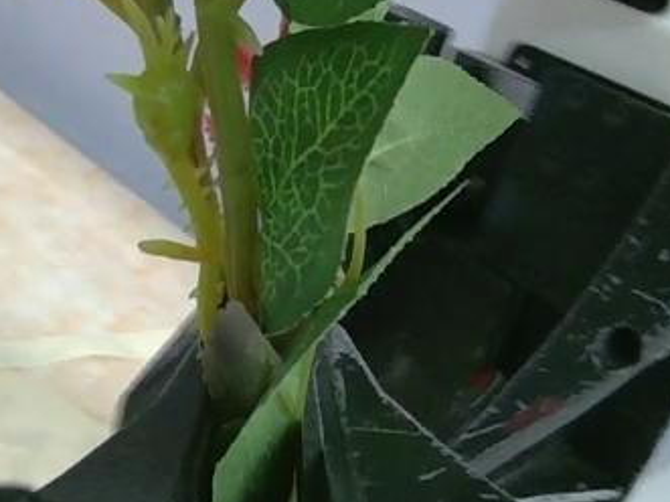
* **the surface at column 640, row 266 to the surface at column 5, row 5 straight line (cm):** 82
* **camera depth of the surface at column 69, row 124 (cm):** 87
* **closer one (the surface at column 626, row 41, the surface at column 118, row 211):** surface at column 626, row 41
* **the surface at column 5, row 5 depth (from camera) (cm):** 85
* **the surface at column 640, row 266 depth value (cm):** 18
